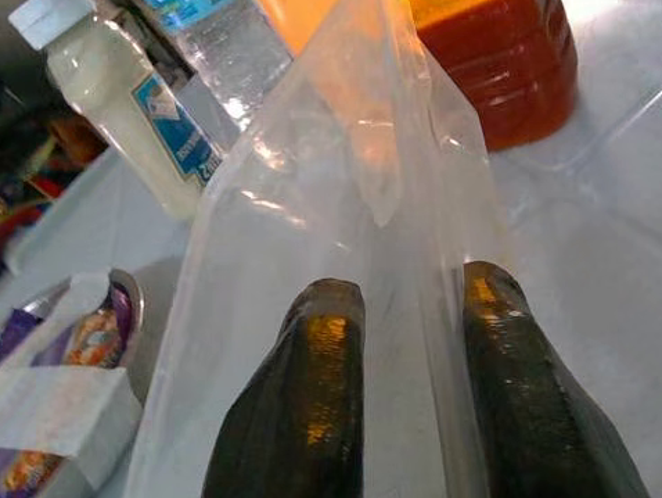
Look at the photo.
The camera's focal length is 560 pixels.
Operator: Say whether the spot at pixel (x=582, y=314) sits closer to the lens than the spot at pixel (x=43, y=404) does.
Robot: yes
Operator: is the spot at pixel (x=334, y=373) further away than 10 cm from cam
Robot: no
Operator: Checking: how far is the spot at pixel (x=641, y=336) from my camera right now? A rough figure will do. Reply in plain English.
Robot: 14 cm or so.
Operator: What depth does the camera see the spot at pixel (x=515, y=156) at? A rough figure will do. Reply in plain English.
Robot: Around 23 cm.
